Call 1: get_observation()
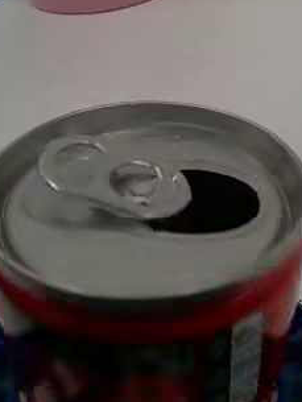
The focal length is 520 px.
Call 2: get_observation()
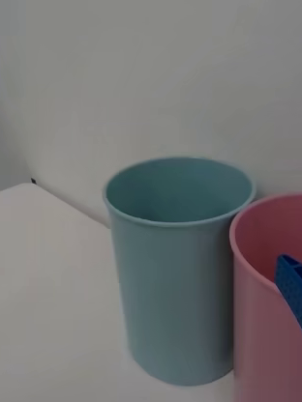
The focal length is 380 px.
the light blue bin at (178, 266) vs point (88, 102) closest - the light blue bin at (178, 266)
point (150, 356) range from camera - 0.456 m
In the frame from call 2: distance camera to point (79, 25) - 0.597 m
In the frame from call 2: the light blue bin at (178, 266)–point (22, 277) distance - 0.372 m
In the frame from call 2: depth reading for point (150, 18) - 0.481 m
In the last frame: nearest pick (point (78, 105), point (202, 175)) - point (202, 175)
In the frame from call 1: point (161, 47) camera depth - 0.366 m
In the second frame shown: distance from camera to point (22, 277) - 0.648 m
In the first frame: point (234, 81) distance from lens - 0.315 m
